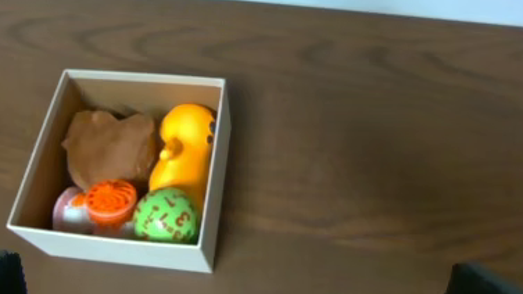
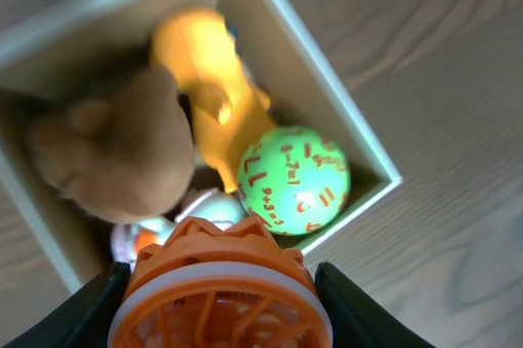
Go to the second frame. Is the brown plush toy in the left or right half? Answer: left
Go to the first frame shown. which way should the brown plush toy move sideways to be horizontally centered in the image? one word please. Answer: right
